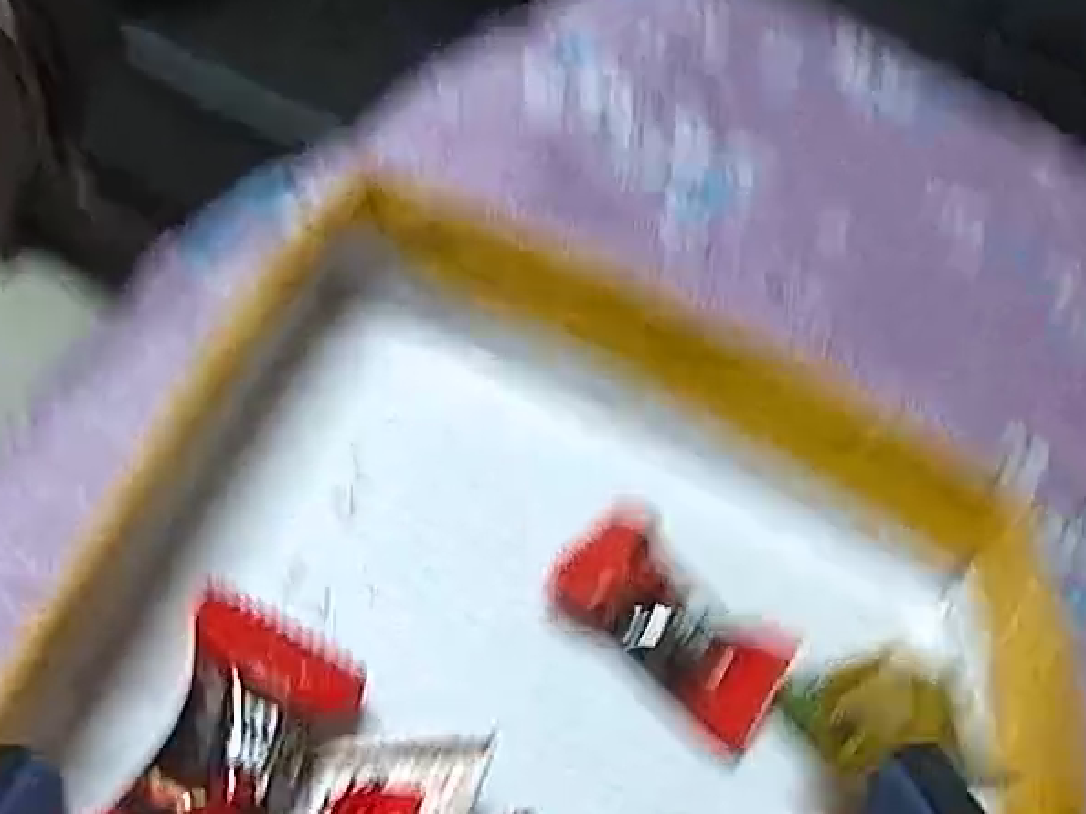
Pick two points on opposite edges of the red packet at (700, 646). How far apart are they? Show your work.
True size ≈ 6.3 cm
Edge pixels: (576, 543), (770, 704)
Size in the image = √((770 - 576)² + (704 - 543)²) = 252 px
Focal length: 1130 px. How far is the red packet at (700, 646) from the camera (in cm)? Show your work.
Depth = focal length × true size / size in the image = 1130 × 6.3 / 252 = 28.2 cm
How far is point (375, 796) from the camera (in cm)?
20.0
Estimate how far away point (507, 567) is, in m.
0.272
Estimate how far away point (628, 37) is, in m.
0.520
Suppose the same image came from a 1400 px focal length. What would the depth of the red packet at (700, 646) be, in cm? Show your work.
Depth = focal length × true size / size in the image = 1400 × 6.3 / 252 = 35.0 cm
